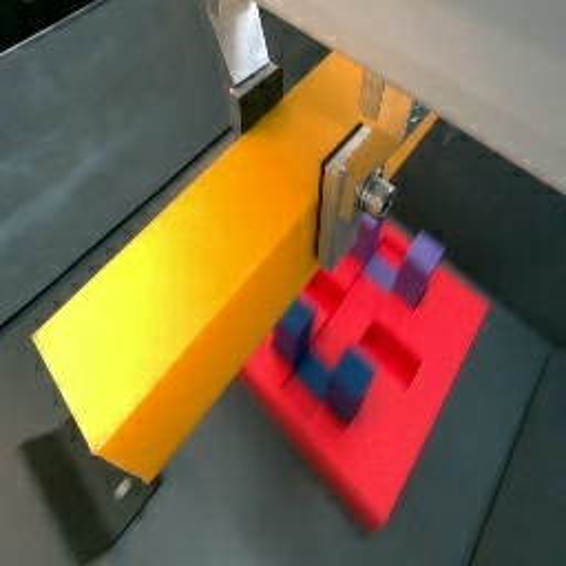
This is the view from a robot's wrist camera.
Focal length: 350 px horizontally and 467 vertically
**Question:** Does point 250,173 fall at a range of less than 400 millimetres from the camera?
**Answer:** yes

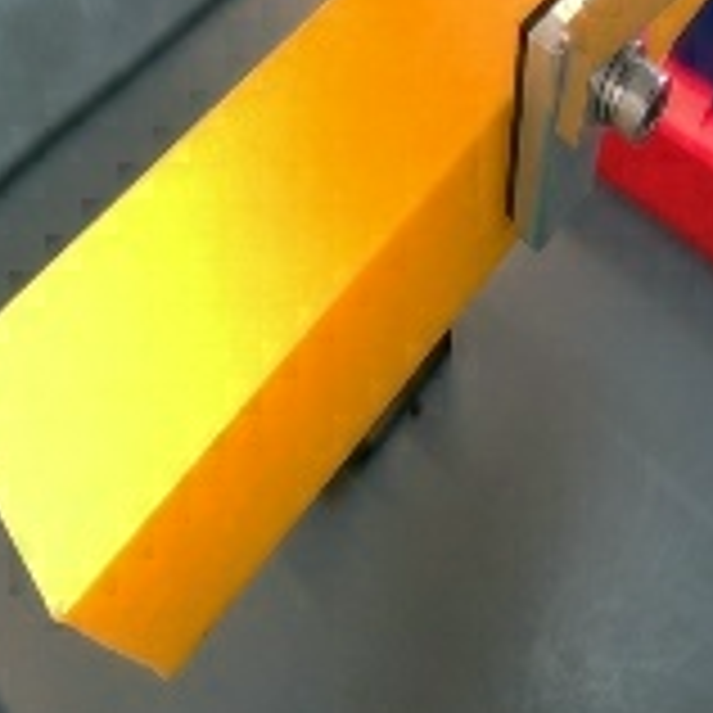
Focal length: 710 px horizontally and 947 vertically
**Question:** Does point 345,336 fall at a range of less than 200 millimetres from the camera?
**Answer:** yes

